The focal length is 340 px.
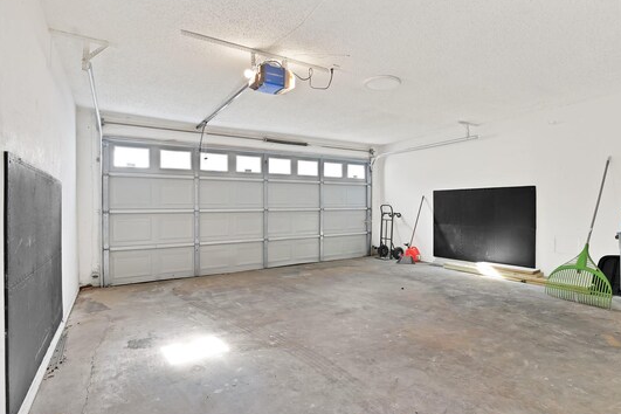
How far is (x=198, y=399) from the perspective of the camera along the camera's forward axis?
7.01 feet

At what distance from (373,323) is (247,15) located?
2.96m

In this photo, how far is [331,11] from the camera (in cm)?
247

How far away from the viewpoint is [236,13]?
100 inches

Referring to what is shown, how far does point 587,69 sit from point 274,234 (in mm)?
5392

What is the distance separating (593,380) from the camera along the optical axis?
213cm

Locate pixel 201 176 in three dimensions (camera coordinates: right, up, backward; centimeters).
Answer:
(-190, 54, -609)

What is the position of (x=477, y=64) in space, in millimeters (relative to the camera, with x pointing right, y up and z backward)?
(1704, 1440, -3332)

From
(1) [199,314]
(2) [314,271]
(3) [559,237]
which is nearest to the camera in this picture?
(1) [199,314]

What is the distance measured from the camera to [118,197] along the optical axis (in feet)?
18.0

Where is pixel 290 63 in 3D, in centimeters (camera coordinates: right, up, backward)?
(-19, 143, -342)

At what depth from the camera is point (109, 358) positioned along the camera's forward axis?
2.75 meters

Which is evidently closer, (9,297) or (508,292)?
(9,297)

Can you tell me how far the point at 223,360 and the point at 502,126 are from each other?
18.0 ft

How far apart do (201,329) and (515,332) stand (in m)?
3.00

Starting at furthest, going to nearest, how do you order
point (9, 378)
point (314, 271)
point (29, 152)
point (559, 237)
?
point (314, 271) > point (559, 237) > point (29, 152) > point (9, 378)

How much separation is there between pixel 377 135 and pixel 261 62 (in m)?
4.00

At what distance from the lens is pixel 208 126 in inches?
242

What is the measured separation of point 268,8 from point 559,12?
2.12 metres

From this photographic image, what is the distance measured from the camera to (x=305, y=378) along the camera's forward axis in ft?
7.67

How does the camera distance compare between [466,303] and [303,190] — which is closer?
[466,303]

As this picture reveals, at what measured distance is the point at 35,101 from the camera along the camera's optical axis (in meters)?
2.46

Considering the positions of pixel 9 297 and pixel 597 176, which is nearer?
pixel 9 297
